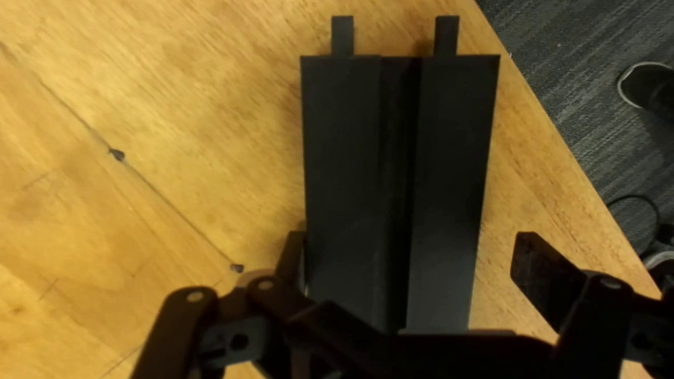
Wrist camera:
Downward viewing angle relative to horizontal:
72 deg
